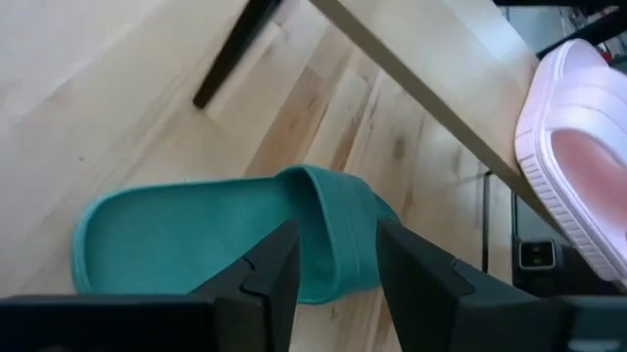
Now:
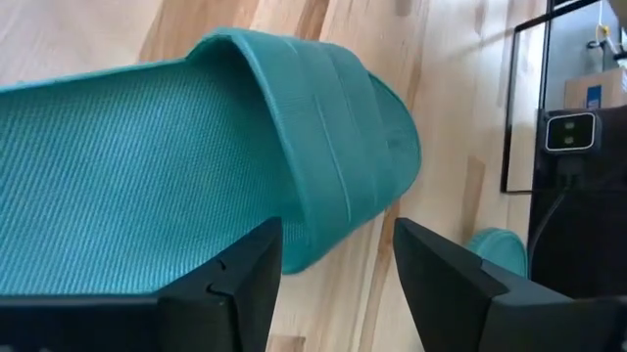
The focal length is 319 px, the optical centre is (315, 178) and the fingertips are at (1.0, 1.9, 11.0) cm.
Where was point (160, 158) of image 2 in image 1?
[255, 227]
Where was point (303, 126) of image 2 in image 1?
[337, 215]
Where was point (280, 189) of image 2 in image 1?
[321, 258]
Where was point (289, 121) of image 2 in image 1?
[331, 212]
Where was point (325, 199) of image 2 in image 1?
[346, 261]
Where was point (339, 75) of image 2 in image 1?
[357, 192]
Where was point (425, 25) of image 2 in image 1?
[415, 166]
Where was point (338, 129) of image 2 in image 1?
[356, 219]
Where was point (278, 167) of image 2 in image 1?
[316, 241]
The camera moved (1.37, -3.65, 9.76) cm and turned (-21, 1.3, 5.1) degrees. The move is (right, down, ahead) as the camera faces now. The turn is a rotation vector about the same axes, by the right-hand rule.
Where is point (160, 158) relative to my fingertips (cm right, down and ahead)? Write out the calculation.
Match in image 1: (255, 227)
Lens distortion: small
With the camera's turn undone = (255, 227) rotated by (21, -1.3, -5.1) degrees = (246, 114)
Shift in x = 246 - 160 = 86 px
Pixels from centre = 246 - 315 = -69 px
Depth = (focal length * move right - pixels from centre * move ahead) / shift = (319 * 1.37 - (-69) * 9.76) / 86 = (437.03 - (-673.44)) / 86 = 1110.47 / 86 = 12.9 cm
Right of the camera = (x - centre x) * depth / focal length = (160 - 315) * 12.9 / 319 = -6.3 cm
Down from the camera = (y - centre y) * depth / focal length = (158 - 178) * 12.9 / 319 = -0.8 cm
From the fingertips = (right, down, depth) - fingertips = (-6.3, -0.8, 12.9) - (1.0, 1.9, 11.0) = (-7.3, -2.7, 1.9) cm
If I closed now, would that point be between the fingertips? no
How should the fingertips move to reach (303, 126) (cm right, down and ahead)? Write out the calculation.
Match in image 1: (337, 215)
Lens distortion: small
With the camera's turn undone = (337, 215) rotated by (21, -1.3, -5.1) degrees = (328, 95)
Shift in y = 95 - 126 = -31 px
Pixels from centre = 95 - 178 = -83 px
Depth = (focal length * move down - pixels from centre * move ahead) / shift = (319 * (-3.65) - (-83) * 9.76) / (-31) = (-1164.35 - (-810.08)) / (-31) = -354.27 / (-31) = 11.4 cm
Right of the camera = (x - centre x) * depth / focal length = (303 - 315) * 11.4 / 319 = -0.4 cm
Down from the camera = (y - centre y) * depth / focal length = (126 - 178) * 11.4 / 319 = -1.9 cm
From the fingertips = (right, down, depth) - fingertips = (-0.4, -1.9, 11.4) - (1.0, 1.9, 11.0) = (-1.4, -3.8, 0.4) cm
If I closed now, would that point be between the fingertips? no
